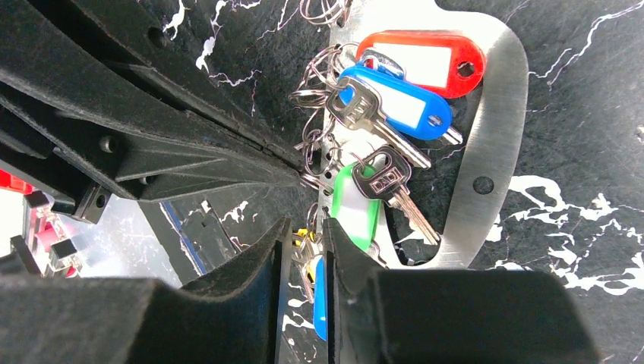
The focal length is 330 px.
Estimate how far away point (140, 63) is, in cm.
11.4
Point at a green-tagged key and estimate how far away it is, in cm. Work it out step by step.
Location: (354, 210)
Edge pixels: (335, 179), (373, 235)
Apparent span = sqrt((373 - 335)^2 + (235 - 179)^2) = 68 px
Real span: about 3.4 cm
Depth = focal length * real span / apparent span = 330 * 3.4 / 68 = 16.5 cm
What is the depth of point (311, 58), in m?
0.17
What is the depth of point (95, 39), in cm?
10.8
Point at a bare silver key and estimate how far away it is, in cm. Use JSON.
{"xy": [383, 186], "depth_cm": 15.1}
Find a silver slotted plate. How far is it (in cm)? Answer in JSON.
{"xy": [497, 134], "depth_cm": 12.6}
